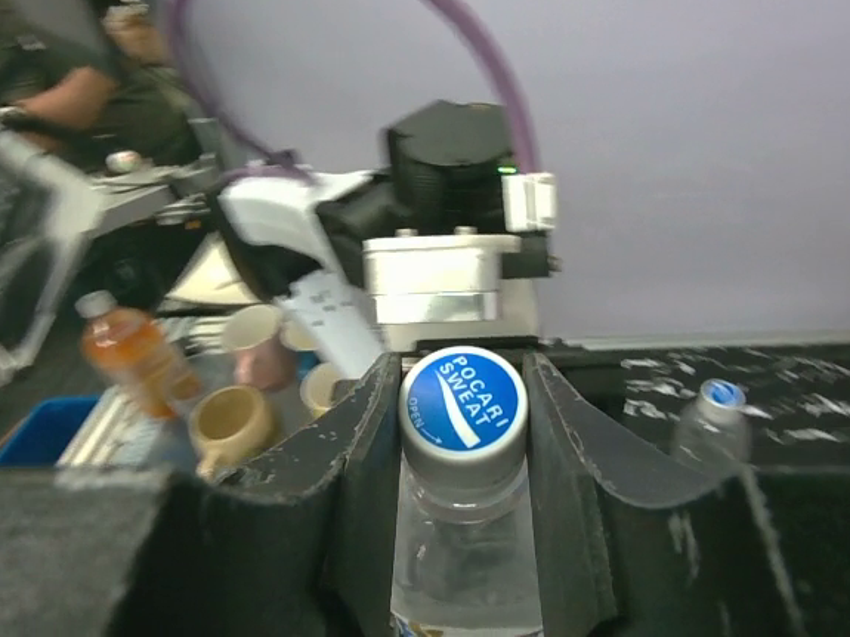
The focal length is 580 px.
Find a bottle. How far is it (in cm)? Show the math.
Location: (123, 345)
Endpoints: (80, 299), (180, 400)
Apparent size = √((180 − 80)² + (400 − 299)²) = 142 px
Physical size ≈ 18.5 cm
Depth = focal length × physical size ÷ apparent size = 580 × 18.5 ÷ 142 = 75.6 cm
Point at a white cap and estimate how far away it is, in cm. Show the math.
Location: (722, 399)
Endpoints: (714, 422), (727, 381)
Apparent size = √((727 − 714)² + (422 − 381)²) = 43 px
Physical size ≈ 3.7 cm
Depth = focal length × physical size ÷ apparent size = 580 × 3.7 ÷ 43 = 49.9 cm
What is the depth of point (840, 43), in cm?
59.4
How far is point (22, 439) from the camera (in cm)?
130.1
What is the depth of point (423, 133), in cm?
25.6
